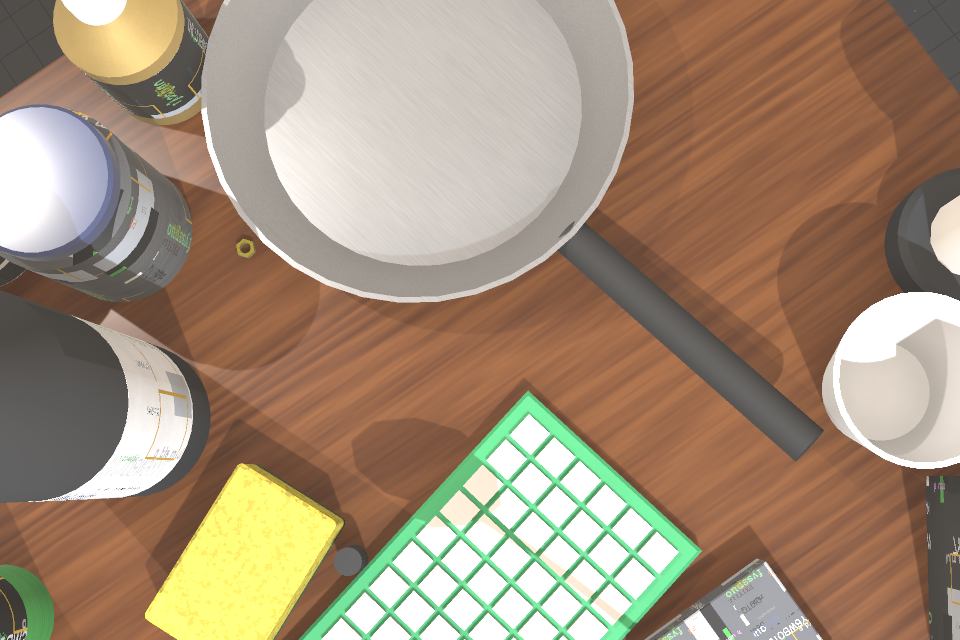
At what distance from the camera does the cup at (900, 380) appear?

0.73m

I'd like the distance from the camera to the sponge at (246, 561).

0.70m

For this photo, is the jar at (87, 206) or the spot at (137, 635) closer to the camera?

The jar at (87, 206)

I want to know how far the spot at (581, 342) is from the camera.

0.75m

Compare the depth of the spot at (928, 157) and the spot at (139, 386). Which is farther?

The spot at (928, 157)

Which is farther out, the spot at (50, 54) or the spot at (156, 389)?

The spot at (50, 54)

